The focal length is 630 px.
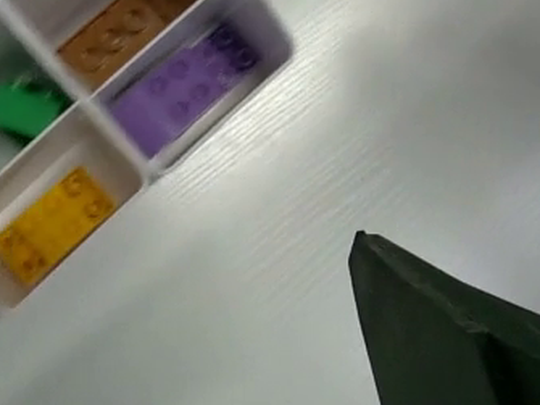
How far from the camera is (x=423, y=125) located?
39.4 cm

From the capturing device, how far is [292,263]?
0.377 m

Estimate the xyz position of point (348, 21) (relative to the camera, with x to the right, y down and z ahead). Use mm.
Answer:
(47, -109, 384)

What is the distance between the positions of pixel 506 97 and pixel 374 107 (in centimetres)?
8.5

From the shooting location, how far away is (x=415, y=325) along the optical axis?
11.2cm

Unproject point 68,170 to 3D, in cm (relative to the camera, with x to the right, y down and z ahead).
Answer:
(-11.0, -1.8, 33.4)

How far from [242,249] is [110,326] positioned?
0.087 meters

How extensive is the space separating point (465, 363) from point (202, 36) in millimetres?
265

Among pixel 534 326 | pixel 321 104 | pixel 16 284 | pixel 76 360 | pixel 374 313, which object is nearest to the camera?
pixel 534 326

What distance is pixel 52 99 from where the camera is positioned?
294 millimetres

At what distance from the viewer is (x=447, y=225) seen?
1.301 ft

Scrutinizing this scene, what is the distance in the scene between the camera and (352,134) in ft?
1.261

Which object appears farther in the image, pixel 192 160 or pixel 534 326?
pixel 192 160

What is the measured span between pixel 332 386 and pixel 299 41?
204 millimetres

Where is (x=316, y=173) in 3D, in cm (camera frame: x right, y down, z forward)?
(2.7, -1.8, 38.0)

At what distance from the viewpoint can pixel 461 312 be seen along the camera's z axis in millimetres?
97

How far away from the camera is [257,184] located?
372mm

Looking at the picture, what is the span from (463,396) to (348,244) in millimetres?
290

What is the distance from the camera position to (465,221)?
39.9 cm

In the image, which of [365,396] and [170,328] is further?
[365,396]

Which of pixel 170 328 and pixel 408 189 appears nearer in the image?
pixel 170 328

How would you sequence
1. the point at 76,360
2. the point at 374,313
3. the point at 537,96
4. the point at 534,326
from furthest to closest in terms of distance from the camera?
1. the point at 537,96
2. the point at 76,360
3. the point at 374,313
4. the point at 534,326

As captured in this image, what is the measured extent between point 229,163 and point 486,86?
167 millimetres
